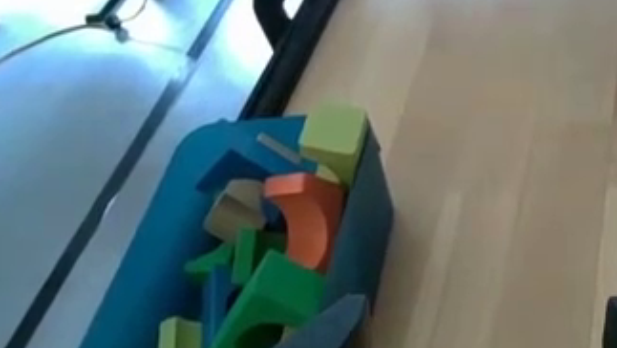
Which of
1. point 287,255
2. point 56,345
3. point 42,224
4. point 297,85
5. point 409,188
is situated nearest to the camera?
point 287,255

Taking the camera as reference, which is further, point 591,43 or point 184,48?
point 184,48

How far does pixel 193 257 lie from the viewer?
14.96 inches

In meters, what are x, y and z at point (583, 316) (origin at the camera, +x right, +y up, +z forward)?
(0.136, -0.070, 0.285)

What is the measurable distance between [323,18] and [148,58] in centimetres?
213.1

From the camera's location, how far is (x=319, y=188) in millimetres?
314

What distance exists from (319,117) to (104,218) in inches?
71.11

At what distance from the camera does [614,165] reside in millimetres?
333

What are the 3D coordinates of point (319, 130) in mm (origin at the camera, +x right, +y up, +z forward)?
(7, 22, 321)

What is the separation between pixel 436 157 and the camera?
0.393 metres

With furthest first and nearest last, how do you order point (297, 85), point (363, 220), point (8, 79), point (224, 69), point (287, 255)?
point (8, 79) → point (224, 69) → point (297, 85) → point (363, 220) → point (287, 255)

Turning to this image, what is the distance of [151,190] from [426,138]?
170.5cm

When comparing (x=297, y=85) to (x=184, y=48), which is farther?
(x=184, y=48)

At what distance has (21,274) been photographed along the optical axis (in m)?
1.999

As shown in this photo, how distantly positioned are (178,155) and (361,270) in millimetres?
134

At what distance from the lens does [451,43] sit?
1.514 feet

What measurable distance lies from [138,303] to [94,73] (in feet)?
7.983

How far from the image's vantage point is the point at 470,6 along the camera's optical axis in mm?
481

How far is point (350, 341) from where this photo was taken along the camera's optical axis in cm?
8.6

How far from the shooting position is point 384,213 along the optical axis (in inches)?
14.08

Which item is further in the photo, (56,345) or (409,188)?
(56,345)

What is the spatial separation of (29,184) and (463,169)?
2181 mm

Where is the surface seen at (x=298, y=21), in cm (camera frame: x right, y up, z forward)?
(-0.5, 12.5, 53.0)
